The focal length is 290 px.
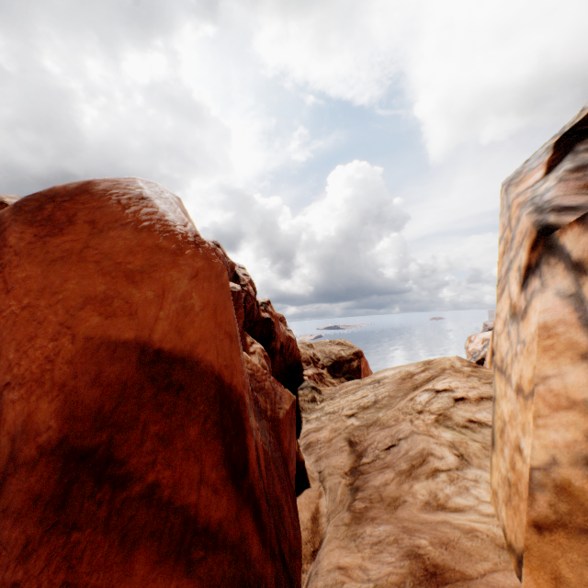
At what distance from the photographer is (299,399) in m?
19.5

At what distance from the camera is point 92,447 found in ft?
4.19

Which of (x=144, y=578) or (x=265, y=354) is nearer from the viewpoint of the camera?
(x=144, y=578)

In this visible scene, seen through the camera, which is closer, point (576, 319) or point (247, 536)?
point (247, 536)

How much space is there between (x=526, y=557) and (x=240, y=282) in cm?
1767

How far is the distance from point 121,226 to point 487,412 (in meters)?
12.9

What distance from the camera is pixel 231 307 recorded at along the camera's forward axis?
2078 millimetres

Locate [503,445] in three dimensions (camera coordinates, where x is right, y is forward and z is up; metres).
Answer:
(4.31, 6.06, -3.11)

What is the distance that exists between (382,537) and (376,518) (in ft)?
2.43

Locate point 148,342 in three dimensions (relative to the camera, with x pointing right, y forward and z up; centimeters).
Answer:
(-79, 160, -26)

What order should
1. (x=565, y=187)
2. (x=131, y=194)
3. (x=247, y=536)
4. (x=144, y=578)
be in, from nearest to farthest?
(x=144, y=578)
(x=247, y=536)
(x=131, y=194)
(x=565, y=187)

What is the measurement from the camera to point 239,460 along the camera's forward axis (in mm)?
1601

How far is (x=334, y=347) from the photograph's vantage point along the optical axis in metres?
31.6

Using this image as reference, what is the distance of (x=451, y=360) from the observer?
599 inches

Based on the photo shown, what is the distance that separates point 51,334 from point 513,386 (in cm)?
736

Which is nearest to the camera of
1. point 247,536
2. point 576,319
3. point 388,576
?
point 247,536

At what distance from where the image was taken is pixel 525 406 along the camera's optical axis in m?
5.21

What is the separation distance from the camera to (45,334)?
1.58 meters

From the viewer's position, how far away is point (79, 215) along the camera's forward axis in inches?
82.7

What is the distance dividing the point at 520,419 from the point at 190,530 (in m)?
6.22

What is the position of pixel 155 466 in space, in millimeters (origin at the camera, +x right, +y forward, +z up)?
(-632, 1344, -787)

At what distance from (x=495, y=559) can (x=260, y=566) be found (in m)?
5.99

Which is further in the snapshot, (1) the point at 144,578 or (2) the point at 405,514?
(2) the point at 405,514
